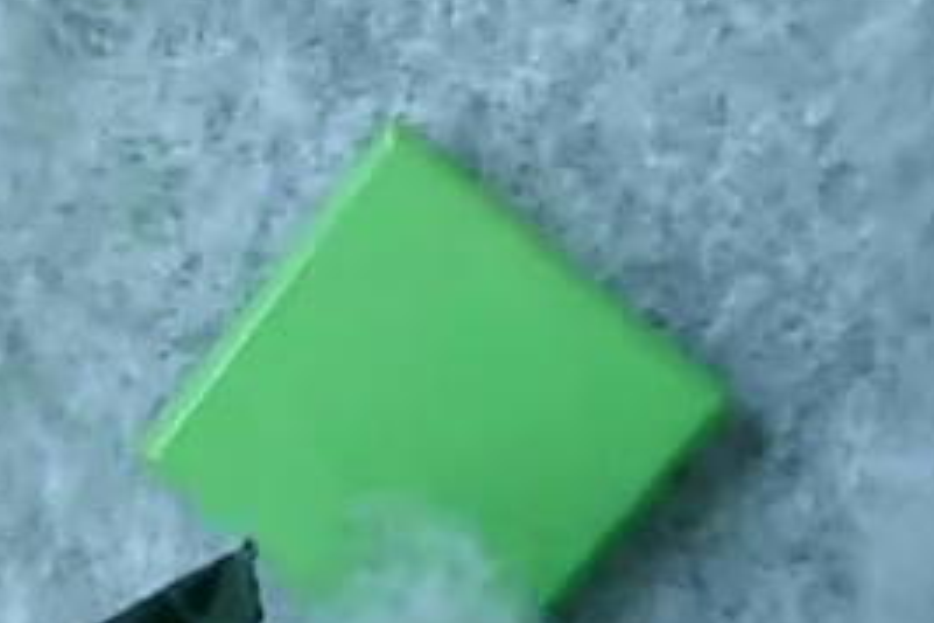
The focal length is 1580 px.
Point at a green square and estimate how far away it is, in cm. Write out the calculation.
Location: (428, 372)
Endpoints: (266, 287), (594, 554)
Size in the image = √((594 − 266)² + (554 − 287)²) = 423 px
Real size ≈ 3.5 cm
Distance from the camera = focal length × real size / size in the image = 1580 × 3.5 / 423 = 13.1 cm
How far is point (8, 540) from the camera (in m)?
0.14
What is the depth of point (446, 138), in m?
0.13
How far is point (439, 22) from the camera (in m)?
0.13
